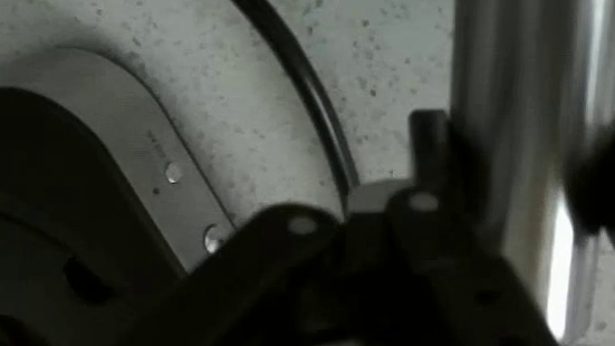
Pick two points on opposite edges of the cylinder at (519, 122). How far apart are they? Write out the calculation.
Physical size ≈ 2.9 cm
Edges: (449, 112), (610, 135)
Size in pixels = √((610 − 449)² + (135 − 112)²) = 163 px
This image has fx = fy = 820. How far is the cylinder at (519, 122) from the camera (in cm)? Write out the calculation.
Depth = focal length × physical size ÷ size in pixels = 820 × 2.9 ÷ 163 = 14.6 cm
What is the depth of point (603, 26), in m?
0.137
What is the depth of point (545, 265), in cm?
15.0
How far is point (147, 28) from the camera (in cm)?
24.1
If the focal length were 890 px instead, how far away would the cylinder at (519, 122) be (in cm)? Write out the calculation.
Depth = focal length × physical size ÷ size in pixels = 890 × 2.9 ÷ 163 = 15.8 cm
